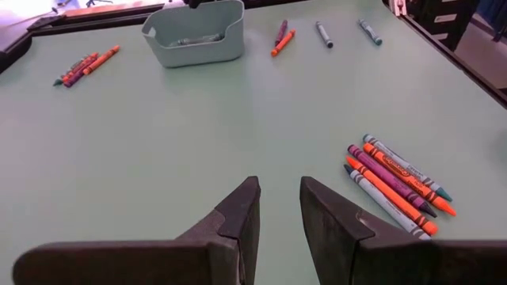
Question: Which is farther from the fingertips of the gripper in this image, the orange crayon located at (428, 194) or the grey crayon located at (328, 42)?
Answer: the grey crayon

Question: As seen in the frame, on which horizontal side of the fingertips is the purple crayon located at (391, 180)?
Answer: right

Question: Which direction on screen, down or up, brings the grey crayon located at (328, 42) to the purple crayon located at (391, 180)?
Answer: down

